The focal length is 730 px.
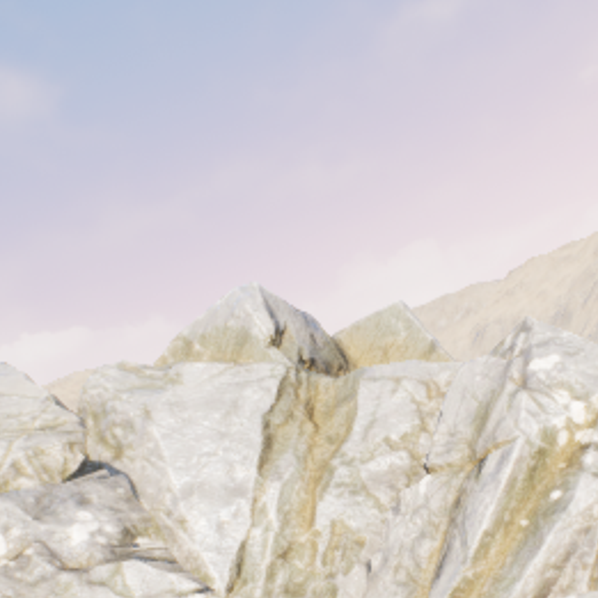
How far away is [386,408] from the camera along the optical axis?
68.1ft

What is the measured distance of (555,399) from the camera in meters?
15.6

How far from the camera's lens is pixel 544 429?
14935mm

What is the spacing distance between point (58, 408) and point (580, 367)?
56.2 feet

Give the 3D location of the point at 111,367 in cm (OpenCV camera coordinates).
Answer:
(-600, 245, 2483)

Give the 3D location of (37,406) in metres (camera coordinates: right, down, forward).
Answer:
(-8.66, 3.84, 25.68)

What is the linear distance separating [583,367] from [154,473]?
38.1ft

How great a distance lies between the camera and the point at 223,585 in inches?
673

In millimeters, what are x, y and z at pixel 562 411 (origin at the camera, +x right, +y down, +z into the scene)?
(5723, 2435, 15199)

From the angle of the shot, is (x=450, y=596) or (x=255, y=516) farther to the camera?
(x=255, y=516)

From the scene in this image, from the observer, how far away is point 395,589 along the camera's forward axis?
15831mm

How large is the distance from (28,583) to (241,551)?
5484 mm

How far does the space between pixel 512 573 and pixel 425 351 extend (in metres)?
14.1

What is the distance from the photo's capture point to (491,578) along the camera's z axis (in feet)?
44.9

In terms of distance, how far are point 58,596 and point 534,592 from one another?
11.9 m

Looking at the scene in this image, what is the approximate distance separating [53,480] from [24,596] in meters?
4.95

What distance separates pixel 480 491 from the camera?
591 inches

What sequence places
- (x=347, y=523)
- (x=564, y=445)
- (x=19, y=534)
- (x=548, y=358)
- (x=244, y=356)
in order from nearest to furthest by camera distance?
1. (x=564, y=445)
2. (x=548, y=358)
3. (x=347, y=523)
4. (x=19, y=534)
5. (x=244, y=356)

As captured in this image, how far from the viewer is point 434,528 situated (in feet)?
53.1

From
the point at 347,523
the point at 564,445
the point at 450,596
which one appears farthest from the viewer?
the point at 347,523

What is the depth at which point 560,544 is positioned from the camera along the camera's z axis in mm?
13021

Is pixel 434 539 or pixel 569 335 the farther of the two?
pixel 569 335

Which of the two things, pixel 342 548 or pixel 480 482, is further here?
pixel 342 548
